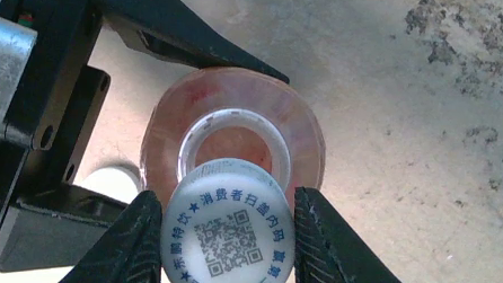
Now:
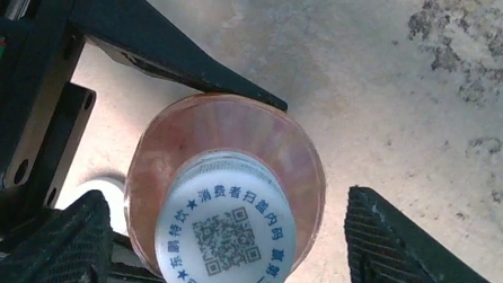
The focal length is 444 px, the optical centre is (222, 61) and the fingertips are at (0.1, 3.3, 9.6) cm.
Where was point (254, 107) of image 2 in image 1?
[259, 78]
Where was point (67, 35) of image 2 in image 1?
[88, 13]
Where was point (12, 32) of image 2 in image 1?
[40, 8]
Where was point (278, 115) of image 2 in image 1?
[282, 86]
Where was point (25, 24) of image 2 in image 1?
[51, 1]
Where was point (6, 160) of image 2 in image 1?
[34, 122]
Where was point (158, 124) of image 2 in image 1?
[170, 94]
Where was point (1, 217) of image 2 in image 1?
[27, 181]
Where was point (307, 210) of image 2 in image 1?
[308, 176]
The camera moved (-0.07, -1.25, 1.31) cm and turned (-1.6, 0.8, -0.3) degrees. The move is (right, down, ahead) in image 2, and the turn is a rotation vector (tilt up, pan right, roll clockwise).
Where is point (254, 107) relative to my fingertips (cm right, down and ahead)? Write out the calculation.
Match in image 1: (259, 78)
Lens distortion: small
Corrected for the turn = (259, 78) rotated by (1.6, -0.8, 0.3) degrees = (253, 66)
Disparity in y = 66 - 107 = -41 px
Pixels from centre = 66 - 61 = 5 px
Depth = (focal length · move down - pixels from centre · move ahead) / disparity = (444 · (-1.25) - 5 · 1.31) / (-41) = (-555 - 6.55) / (-41) = -561.55 / (-41) = 13.7 cm
Right of the camera = (x - centre x) · depth / focal length = (254 - 222) · 13.7 / 444 = 1.0 cm
Down from the camera = (y - centre y) · depth / focal length = (107 - 61) · 13.7 / 444 = 1.4 cm
Offset = (right, down, depth) - fingertips = (1.0, 1.4, 13.7) - (0.1, 3.3, 9.6) = (0.9, -1.9, 4.1) cm
Between the fingers? no
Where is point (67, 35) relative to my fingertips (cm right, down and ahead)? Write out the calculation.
Match in image 1: (88, 13)
Lens distortion: small
Corrected for the turn = (88, 13) rotated by (1.6, -0.8, 0.3) degrees = (81, -1)
Disparity in y = -1 - 35 = -36 px
Pixels from centre = -1 - 61 = -62 px
Depth = (focal length · move down - pixels from centre · move ahead) / disparity = (444 · (-1.25) - (-62) · 1.31) / (-36) = (-555 - (-81.22)) / (-36) = -473.78 / (-36) = 13.2 cm
Right of the camera = (x - centre x) · depth / focal length = (67 - 222) · 13.2 / 444 = -4.6 cm
Down from the camera = (y - centre y) · depth / focal length = (35 - 61) · 13.2 / 444 = -0.8 cm
Offset = (right, down, depth) - fingertips = (-4.6, -0.8, 13.2) - (0.1, 3.3, 9.6) = (-4.7, -4.1, 3.6) cm
Between the fingers? no
